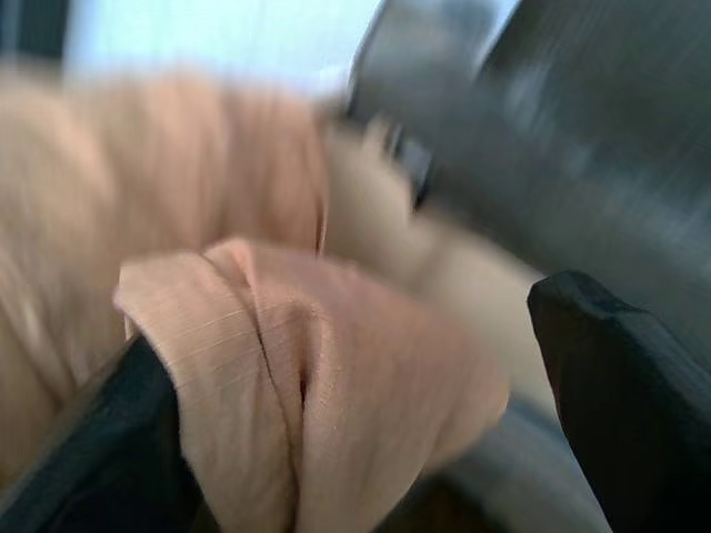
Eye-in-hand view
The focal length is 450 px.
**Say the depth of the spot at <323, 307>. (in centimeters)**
Around 7.5 centimeters

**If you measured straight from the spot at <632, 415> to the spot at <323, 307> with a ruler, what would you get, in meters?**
Around 0.049 meters

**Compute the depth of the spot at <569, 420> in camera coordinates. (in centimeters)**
Around 8.4 centimeters

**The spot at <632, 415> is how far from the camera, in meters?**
Around 0.066 meters

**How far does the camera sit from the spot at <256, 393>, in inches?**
Around 2.6 inches

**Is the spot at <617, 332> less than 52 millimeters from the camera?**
No

